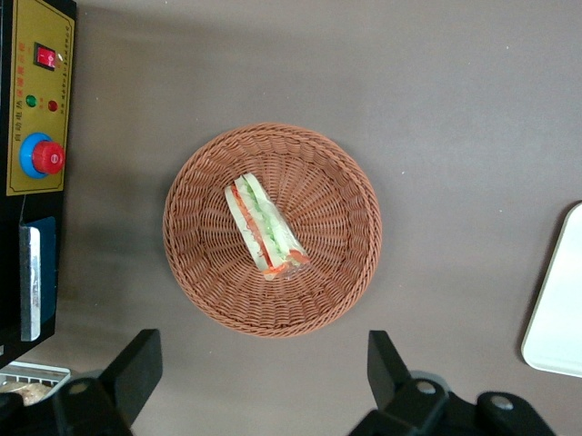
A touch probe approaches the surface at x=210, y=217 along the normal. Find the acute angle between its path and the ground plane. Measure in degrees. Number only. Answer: 86
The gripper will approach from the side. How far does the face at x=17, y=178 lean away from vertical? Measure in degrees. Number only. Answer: 5
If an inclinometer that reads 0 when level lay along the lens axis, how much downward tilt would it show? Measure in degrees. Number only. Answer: 79
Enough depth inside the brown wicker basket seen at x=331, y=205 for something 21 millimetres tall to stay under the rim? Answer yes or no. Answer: yes
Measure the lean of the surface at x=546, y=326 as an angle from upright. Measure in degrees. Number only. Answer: 89
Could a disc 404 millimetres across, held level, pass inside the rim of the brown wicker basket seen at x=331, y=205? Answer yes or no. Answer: no
